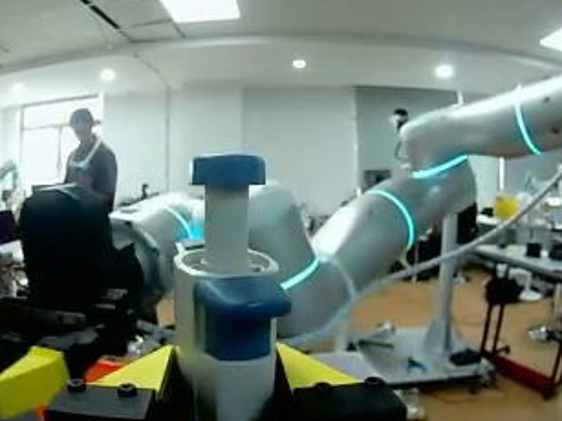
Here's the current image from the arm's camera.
[request] what is distance of the spot at (145, 288) to the camera
(in m) Format: JSON
[reply] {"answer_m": 0.31}
[request] what is distance of the spot at (330, 21) to the camera
(in m) Format: JSON
[reply] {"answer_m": 3.38}
[request] what is distance of the spot at (209, 97) to the camera
(in m) Format: JSON
[reply] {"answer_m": 5.19}
